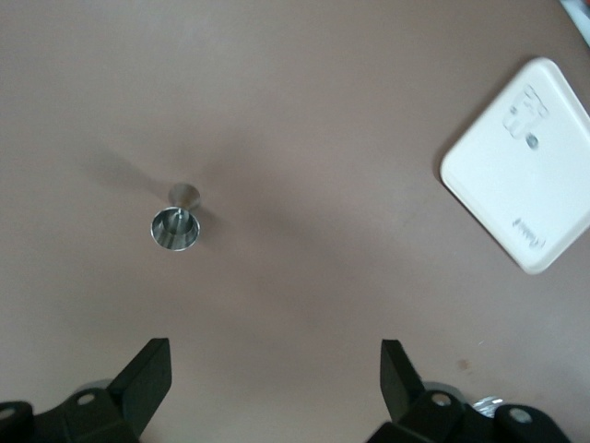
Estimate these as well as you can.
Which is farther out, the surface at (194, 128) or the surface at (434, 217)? The surface at (434, 217)
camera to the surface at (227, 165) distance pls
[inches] About 18.3 inches
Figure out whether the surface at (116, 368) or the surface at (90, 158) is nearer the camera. The surface at (90, 158)
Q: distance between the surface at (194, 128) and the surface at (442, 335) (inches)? About 21.5 inches
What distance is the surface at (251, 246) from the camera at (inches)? About 20.1 inches
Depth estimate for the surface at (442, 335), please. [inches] About 25.5 inches
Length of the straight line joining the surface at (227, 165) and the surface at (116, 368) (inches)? About 13.8 inches
